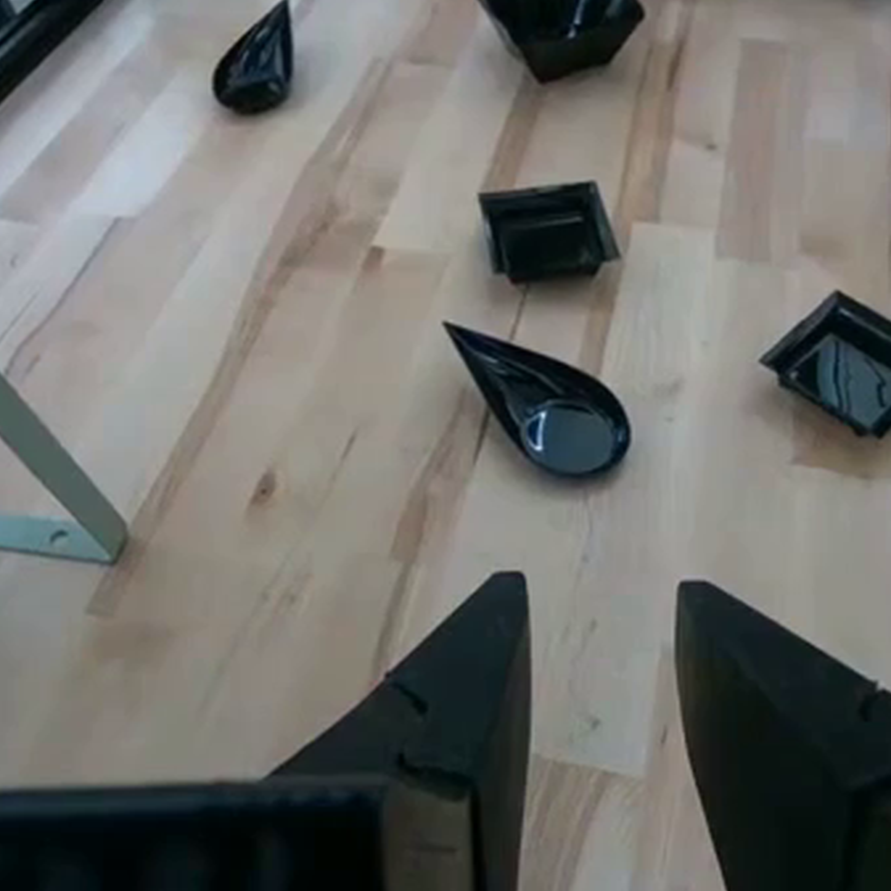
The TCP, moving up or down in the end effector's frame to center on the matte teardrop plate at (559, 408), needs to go 1.8 inches down.
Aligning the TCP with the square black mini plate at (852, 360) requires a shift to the right.
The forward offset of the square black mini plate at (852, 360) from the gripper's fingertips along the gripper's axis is 10.9 inches.
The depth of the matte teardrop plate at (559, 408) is 14.4 inches.
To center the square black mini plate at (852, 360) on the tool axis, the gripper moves 5.1 inches right and 1.2 inches down.
